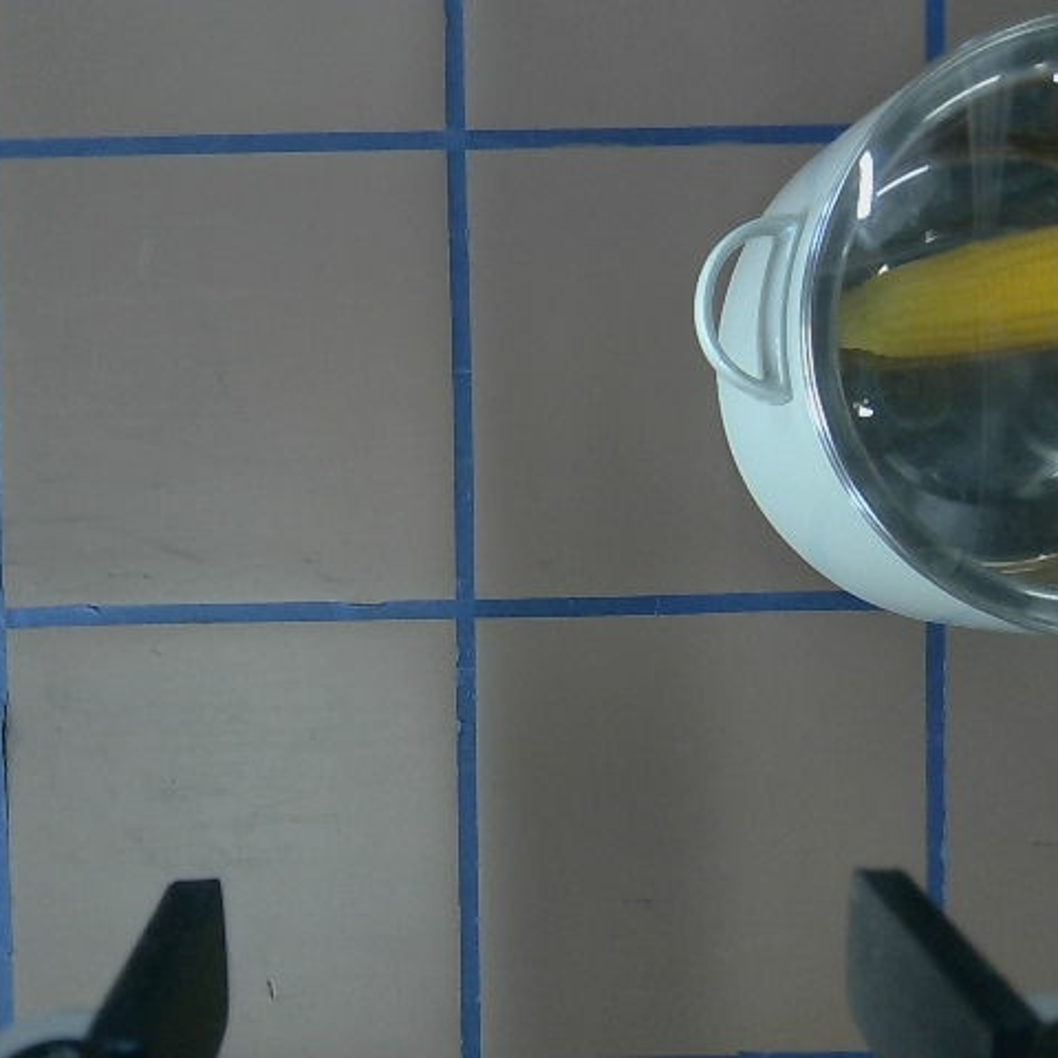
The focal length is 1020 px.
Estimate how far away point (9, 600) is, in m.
0.521
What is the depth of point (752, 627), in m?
0.522
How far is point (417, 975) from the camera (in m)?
0.524
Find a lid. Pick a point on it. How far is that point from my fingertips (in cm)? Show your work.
Where the fingertips would meet: at (527, 898), depth ≈ 16.0 cm
Lid: at (975, 303), depth ≈ 43.2 cm
Forward = object depth - fingertip depth = 43.2 - 16.0 = 27.2 cm
Right of the fingertips ≈ 21.0 cm
Down from the fingertips ≈ -15.4 cm
Distance = √(forward² + right² + down²) = √(27.2² + 21.0² + (-15.4)²) = 37.7 cm
